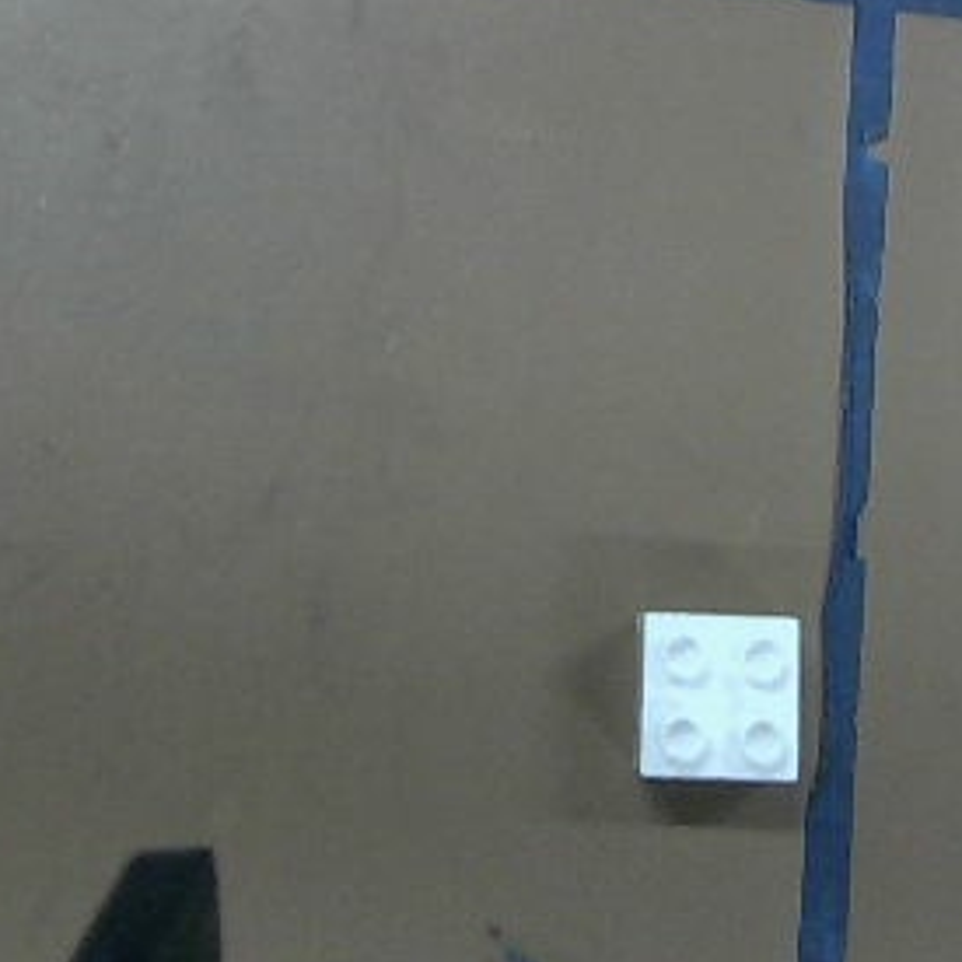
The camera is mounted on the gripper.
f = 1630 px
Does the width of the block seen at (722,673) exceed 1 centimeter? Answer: yes
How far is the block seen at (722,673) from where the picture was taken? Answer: 32.6 centimeters
